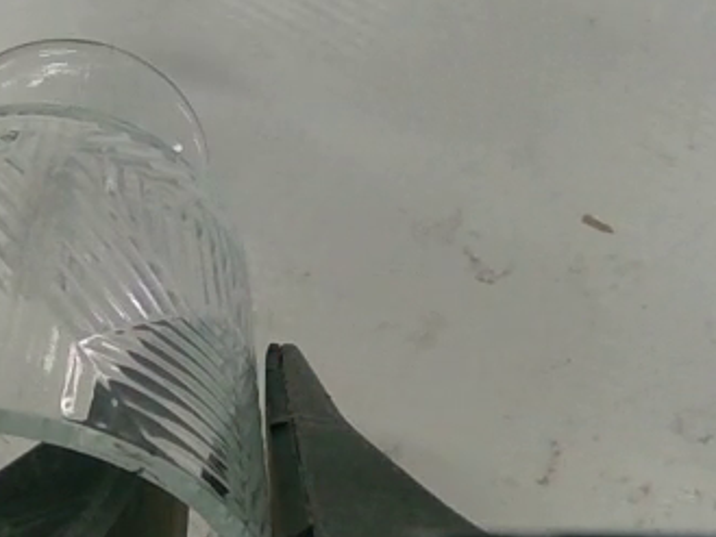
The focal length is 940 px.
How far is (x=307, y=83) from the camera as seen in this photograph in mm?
302

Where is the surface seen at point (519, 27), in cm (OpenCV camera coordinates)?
(5.1, -7.8, 30.8)

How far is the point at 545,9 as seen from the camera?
1.010 ft

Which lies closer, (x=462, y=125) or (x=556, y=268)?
(x=462, y=125)

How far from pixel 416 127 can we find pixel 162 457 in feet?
0.751

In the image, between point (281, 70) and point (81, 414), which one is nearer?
point (81, 414)

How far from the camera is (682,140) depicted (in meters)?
0.330

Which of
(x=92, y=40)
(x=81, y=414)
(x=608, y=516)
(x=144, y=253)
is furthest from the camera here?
(x=608, y=516)

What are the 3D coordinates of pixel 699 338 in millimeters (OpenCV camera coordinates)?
(123, 25, 357)

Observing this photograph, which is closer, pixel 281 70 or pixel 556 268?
pixel 281 70

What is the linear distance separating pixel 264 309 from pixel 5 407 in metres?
0.233

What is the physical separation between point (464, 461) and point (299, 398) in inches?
9.93

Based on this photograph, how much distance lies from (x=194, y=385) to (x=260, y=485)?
0.016 m

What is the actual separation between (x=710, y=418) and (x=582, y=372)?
56mm

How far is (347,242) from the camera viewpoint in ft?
1.055

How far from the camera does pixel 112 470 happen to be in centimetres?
9.1

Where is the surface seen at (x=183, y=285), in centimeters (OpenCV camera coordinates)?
(-2.3, 0.2, 12.4)

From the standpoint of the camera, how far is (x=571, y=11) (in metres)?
0.309

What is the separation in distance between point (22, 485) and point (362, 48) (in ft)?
0.776

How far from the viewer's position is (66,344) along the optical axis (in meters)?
0.101

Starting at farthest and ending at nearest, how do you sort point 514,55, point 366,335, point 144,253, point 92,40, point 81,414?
point 366,335
point 514,55
point 92,40
point 144,253
point 81,414

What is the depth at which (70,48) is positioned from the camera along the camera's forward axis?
0.932 feet

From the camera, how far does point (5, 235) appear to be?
11.3 centimetres
